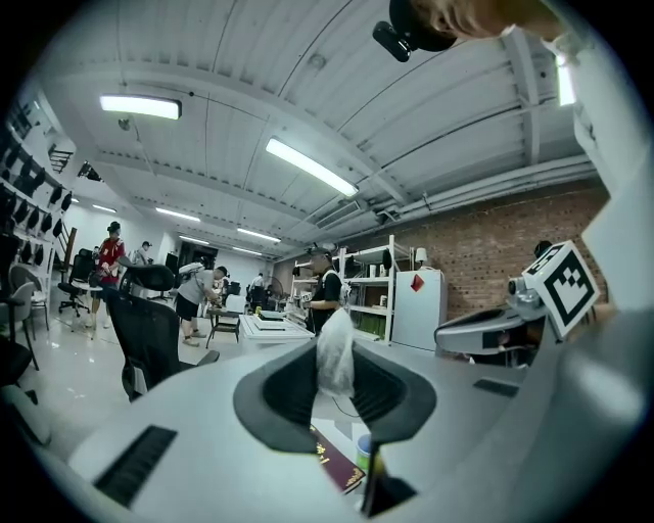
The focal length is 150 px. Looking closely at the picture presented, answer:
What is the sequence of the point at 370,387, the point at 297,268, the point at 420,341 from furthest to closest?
1. the point at 297,268
2. the point at 420,341
3. the point at 370,387

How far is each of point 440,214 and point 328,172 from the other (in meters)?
1.766

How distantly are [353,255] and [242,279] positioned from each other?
3.899 metres

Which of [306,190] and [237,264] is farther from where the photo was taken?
[237,264]

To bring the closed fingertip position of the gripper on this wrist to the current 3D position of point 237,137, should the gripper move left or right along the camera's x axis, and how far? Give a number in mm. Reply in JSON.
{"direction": "left", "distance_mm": 1142}

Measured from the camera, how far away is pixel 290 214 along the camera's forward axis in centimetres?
311.2

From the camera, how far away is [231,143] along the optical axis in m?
1.544

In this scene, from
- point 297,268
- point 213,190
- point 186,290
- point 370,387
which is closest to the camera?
point 370,387

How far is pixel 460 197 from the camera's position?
1.513 metres

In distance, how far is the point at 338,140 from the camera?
4.580 feet

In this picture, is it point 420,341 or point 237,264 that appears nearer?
point 420,341

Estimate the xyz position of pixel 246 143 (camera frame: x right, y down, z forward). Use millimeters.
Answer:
(-1047, -1555, 1571)

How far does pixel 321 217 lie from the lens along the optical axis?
341.9cm

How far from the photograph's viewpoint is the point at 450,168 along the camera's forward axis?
1.519 m

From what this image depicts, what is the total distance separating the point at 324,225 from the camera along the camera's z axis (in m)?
3.150

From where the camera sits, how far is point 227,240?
4.443m

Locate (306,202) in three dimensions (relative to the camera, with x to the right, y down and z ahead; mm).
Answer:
(-426, -1200, 2938)

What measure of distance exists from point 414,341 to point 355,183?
227.1 centimetres

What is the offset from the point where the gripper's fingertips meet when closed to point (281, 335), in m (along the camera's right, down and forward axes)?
(-0.384, 0.545, 1.059)

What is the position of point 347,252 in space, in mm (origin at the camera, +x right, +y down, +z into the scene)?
(364, -178, 2712)

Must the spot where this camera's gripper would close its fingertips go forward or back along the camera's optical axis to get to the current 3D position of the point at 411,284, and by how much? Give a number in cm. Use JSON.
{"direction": "forward", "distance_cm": 148.4}

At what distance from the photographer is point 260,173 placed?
2.145 metres

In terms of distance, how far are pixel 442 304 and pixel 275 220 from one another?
3.875 m

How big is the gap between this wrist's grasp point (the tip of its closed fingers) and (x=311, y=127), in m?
1.759

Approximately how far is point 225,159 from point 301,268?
3.035 metres

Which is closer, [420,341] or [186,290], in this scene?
[420,341]

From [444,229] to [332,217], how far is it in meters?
1.894
